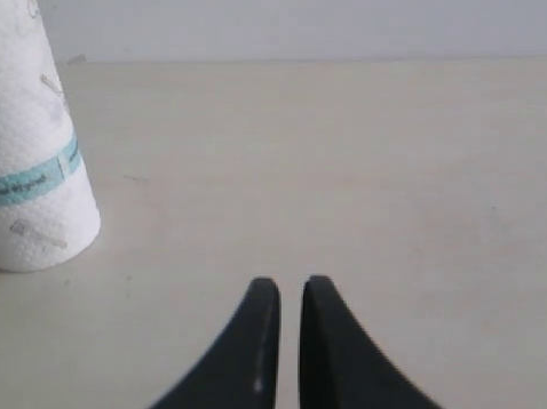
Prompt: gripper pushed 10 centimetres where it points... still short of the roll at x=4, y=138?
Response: Yes.

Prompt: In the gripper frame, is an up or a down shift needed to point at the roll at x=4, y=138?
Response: Down.

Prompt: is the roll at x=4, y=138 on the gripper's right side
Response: No.

